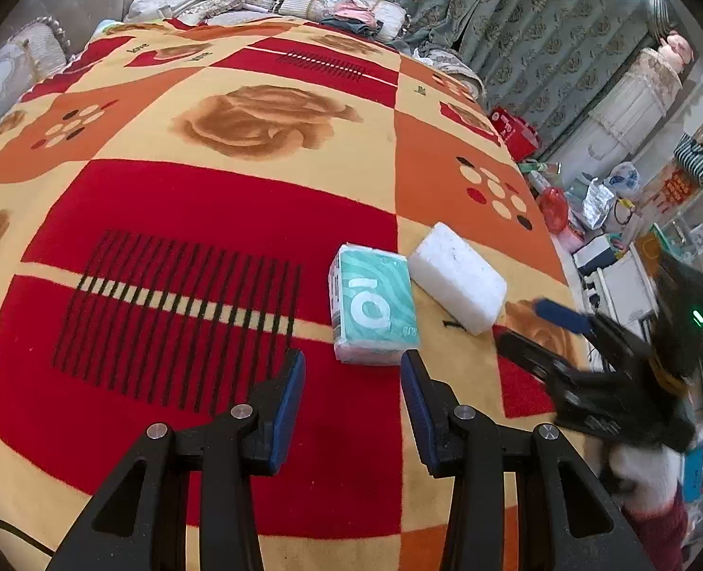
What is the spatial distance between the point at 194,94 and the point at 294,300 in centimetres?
30.2

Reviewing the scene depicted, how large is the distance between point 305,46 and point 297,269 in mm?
573

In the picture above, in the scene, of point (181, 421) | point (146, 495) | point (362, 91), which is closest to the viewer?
point (146, 495)

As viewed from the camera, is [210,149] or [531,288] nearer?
[210,149]

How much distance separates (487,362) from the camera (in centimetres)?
22.3

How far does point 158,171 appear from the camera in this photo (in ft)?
0.646

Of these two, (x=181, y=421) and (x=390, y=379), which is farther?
(x=390, y=379)

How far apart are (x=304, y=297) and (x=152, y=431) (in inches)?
5.40

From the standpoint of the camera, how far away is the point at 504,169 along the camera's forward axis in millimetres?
452

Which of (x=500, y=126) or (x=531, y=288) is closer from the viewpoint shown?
(x=531, y=288)

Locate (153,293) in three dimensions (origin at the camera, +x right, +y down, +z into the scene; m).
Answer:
(-0.125, 0.005, 0.154)

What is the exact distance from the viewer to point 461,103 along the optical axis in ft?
1.925

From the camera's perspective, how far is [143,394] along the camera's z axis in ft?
0.408

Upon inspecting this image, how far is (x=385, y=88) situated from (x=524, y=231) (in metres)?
0.351

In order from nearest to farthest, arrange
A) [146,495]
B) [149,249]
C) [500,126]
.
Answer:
[146,495], [149,249], [500,126]

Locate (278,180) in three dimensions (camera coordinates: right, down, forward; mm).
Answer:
(-63, -91, 236)

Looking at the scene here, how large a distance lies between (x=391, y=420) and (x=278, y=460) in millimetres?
119

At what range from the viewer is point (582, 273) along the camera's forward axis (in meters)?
1.509

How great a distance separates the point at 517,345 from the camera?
0.519 feet

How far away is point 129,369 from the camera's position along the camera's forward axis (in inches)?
5.00

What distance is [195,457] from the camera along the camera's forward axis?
0.063 metres

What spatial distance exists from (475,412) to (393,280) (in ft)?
0.405

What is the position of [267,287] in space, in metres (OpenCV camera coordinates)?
(-0.055, 0.001, 0.186)
